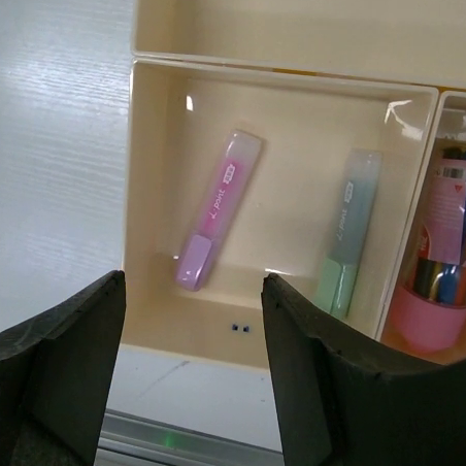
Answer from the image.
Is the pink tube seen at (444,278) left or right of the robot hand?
Should be right.
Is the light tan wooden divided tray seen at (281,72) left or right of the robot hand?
Should be right.
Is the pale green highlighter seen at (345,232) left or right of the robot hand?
Should be right.
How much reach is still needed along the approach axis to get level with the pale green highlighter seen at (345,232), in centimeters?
8.7 centimeters or so.
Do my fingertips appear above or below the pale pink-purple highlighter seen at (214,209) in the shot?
In the shot, the fingertips are below the pale pink-purple highlighter seen at (214,209).
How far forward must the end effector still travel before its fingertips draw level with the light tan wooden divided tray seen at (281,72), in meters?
The light tan wooden divided tray seen at (281,72) is 0.102 meters ahead.
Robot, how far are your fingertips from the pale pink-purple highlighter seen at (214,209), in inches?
I estimate 5.5 inches.
